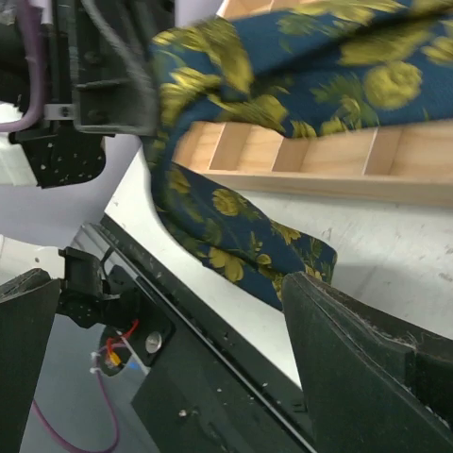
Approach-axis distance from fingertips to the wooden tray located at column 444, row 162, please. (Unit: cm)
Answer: 20.1 cm
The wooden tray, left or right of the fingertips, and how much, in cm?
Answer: right by 25.0 cm
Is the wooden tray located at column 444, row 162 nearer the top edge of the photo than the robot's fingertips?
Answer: yes
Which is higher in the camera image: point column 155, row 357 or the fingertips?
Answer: the fingertips
